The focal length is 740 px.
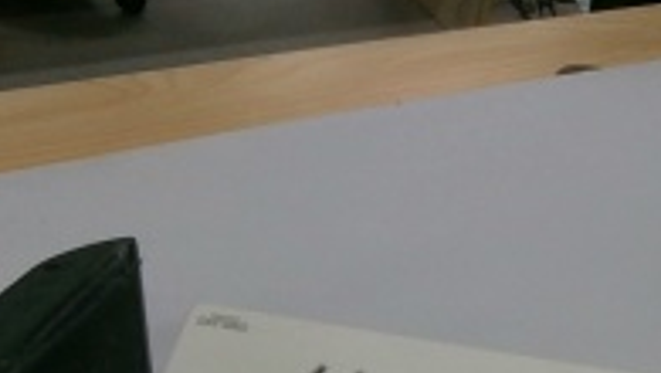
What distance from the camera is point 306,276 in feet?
0.900

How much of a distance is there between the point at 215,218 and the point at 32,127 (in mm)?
128

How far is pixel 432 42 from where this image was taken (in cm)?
47.1

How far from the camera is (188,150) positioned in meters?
0.331

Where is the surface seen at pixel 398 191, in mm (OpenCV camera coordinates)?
(30, 2, 317)

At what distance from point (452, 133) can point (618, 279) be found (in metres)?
0.111

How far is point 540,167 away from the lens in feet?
1.104

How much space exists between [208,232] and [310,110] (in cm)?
12.8

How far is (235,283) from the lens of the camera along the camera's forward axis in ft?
0.888

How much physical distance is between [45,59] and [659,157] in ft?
4.735

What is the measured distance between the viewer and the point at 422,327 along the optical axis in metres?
0.258

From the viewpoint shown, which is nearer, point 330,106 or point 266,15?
point 330,106

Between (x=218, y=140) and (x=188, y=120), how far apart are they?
2.01 inches

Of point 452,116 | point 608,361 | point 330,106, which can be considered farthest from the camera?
point 330,106

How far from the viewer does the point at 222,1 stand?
182.6cm

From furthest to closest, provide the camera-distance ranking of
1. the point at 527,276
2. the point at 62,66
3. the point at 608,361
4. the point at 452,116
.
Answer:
the point at 62,66
the point at 452,116
the point at 527,276
the point at 608,361

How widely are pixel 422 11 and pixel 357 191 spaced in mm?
1631

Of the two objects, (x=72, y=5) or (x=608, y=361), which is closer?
(x=608, y=361)

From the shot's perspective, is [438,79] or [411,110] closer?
[411,110]

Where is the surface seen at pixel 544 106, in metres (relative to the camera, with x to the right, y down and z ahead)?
(0.112, -0.042, 0.379)

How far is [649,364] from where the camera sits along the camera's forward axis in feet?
0.816

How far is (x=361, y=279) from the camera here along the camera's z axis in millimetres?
275

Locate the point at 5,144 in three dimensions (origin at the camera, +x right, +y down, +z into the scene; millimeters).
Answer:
(-151, -19, 358)
